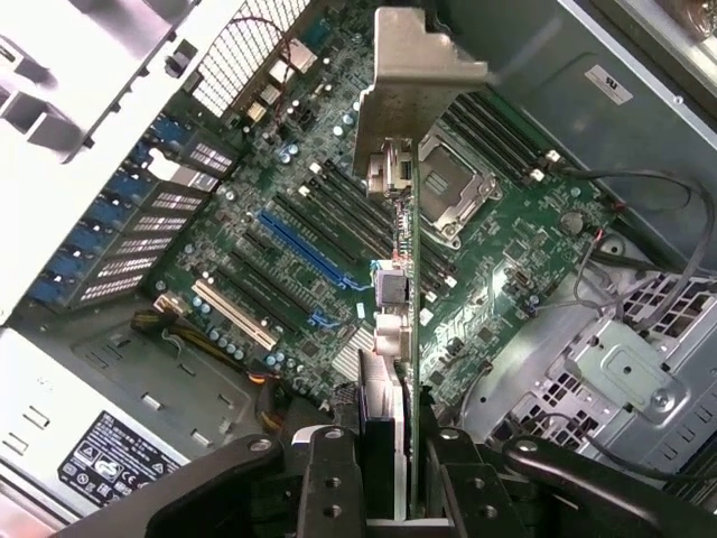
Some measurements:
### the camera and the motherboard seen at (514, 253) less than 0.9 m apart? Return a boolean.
True

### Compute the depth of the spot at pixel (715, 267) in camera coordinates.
Depth: 0.37 m.

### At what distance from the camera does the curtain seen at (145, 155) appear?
I can't spot any curtain.

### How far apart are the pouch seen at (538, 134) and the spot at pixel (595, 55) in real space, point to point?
I can't see the pouch here.

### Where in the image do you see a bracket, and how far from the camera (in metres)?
(409, 77), 0.09 m

